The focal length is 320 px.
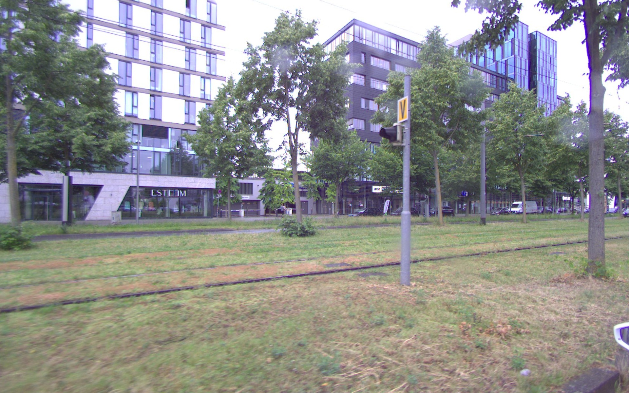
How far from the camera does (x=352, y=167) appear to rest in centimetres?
2876

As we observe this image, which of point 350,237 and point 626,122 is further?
point 626,122

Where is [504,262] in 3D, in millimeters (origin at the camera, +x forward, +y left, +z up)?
(7381, -4285, -1388)

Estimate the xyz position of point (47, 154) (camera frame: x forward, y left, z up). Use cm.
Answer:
(2068, 1730, 275)

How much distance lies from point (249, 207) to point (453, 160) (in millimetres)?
30507

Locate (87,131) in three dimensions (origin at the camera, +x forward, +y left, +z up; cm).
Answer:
(1893, 1345, 379)

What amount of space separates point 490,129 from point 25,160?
31825 millimetres

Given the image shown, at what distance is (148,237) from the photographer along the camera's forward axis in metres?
11.6

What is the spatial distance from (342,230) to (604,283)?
10577mm

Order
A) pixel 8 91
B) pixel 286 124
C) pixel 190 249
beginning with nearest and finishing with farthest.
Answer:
pixel 190 249, pixel 8 91, pixel 286 124

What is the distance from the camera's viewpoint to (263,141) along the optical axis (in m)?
24.1

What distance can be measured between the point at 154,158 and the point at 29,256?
1187 inches

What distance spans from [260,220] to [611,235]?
1980cm

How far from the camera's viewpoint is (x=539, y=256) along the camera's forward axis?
8009 millimetres

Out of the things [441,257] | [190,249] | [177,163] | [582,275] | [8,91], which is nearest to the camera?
[582,275]

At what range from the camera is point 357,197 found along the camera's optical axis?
53.1 metres

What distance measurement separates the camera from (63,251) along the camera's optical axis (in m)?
8.43

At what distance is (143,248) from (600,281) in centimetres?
1009

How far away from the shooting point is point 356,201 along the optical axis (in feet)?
159

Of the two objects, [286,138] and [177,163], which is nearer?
[286,138]

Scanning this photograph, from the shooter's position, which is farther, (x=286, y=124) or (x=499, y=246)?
(x=286, y=124)

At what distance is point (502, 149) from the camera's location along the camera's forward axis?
973 inches

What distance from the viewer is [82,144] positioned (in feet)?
66.7
